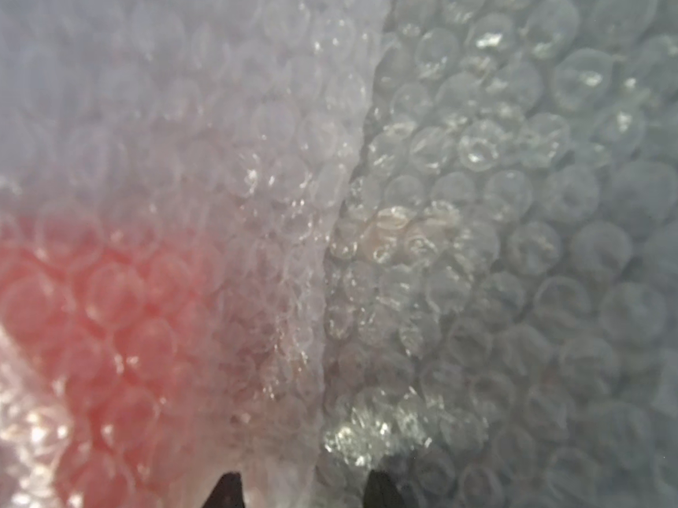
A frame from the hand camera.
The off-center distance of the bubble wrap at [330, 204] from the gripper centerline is 0.7 cm right.
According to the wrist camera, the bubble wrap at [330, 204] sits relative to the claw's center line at 6.0 cm up.
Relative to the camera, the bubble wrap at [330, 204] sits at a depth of 9.5 cm.
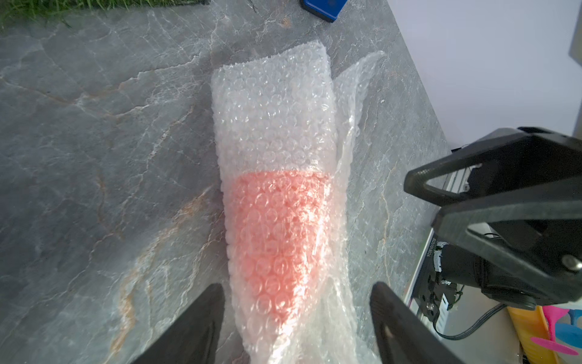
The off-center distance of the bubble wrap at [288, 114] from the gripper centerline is 0.3 cm left.
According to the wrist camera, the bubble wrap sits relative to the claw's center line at 6.1 cm up.
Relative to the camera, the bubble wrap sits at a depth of 14.5 cm.
